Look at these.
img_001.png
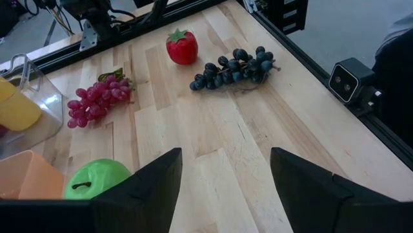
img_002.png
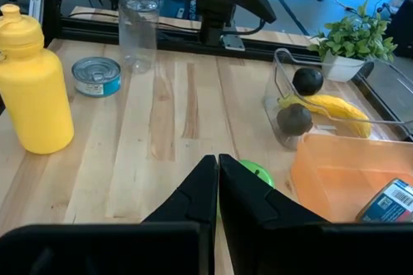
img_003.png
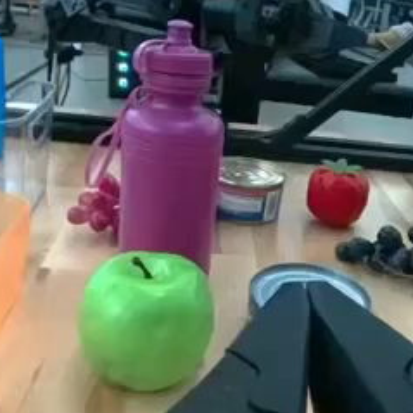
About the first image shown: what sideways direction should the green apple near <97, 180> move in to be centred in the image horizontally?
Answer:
Right.
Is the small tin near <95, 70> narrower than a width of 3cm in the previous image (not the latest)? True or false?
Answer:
False.
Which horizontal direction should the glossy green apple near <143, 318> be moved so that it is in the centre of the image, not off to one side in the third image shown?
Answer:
Right.
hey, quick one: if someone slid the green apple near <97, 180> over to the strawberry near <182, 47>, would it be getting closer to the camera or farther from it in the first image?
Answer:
Farther.
